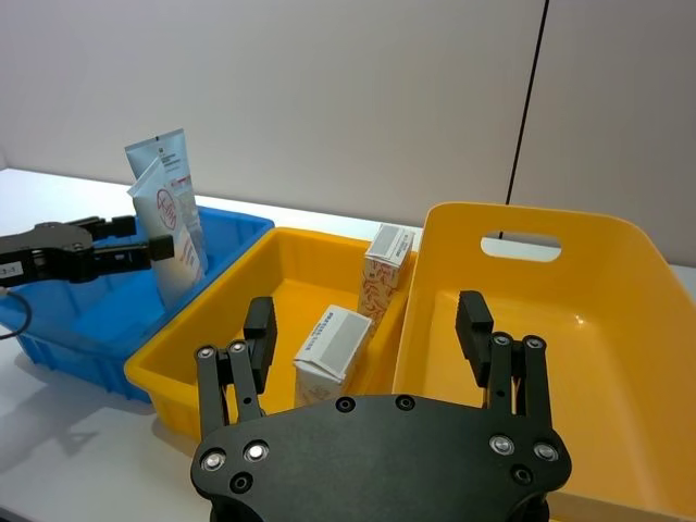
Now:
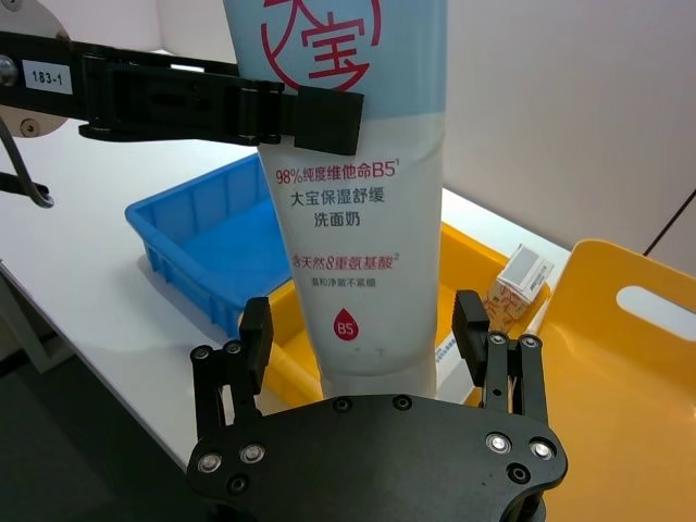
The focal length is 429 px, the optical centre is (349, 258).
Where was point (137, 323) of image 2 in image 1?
[22, 420]
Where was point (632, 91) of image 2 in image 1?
[433, 82]
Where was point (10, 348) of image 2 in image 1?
out of view
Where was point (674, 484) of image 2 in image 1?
[570, 381]
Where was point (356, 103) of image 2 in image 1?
moved
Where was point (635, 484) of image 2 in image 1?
hidden
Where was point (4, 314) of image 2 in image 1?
out of view
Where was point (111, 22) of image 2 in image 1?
out of view
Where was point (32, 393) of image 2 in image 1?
out of view
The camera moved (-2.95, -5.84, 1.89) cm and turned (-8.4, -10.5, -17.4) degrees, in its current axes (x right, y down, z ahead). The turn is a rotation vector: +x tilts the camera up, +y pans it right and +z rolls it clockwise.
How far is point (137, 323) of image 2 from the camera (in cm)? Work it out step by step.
Match in image 1: (22, 420)
Lens distortion: small
With the camera's turn undone = (22, 420) rotated by (8.4, 10.5, 17.4) degrees = (119, 260)
Disparity in y = 260 - 323 = -63 px
Pixels from centre = 260 - 258 = 2 px
Depth = (focal length * move down - pixels from centre * move ahead) / disparity = (429 * (-5.84) - 2 * 1.89) / (-63) = (-2505.36 - 3.78) / (-63) = -2509.14 / (-63) = 39.8 cm
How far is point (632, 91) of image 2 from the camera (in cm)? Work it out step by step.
Match in image 1: (433, 82)
Lens distortion: small
With the camera's turn undone = (433, 82) rotated by (8.4, 10.5, 17.4) degrees = (595, 41)
Disparity in y = 41 - 91 = -50 px
Pixels from centre = 41 - 258 = -217 px
Depth = (focal length * move down - pixels from centre * move ahead) / disparity = (429 * (-5.84) - (-217) * 1.89) / (-50) = (-2505.36 - (-410.13)) / (-50) = -2095.23 / (-50) = 41.9 cm
